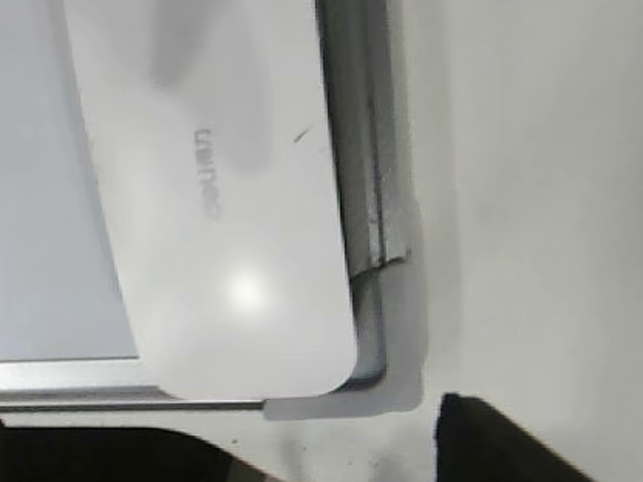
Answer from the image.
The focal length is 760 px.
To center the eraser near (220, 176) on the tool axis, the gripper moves 3 mm to the right and 18 mm up.
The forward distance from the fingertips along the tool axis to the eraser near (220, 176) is 92 mm.
